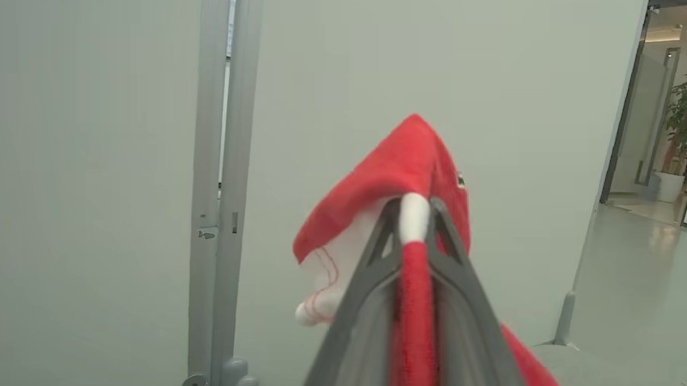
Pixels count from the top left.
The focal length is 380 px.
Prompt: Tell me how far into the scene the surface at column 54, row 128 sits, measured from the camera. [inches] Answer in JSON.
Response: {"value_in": 18.8}

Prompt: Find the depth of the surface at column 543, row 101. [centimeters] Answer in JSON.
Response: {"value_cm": 78.6}

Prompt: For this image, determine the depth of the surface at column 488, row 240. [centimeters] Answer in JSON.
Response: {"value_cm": 82.9}

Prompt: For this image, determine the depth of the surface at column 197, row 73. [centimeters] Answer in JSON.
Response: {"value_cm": 52.0}

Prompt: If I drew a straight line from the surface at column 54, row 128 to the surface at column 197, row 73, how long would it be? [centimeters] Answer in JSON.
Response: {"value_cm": 17.2}

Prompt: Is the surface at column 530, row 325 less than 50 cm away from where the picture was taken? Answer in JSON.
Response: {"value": false}

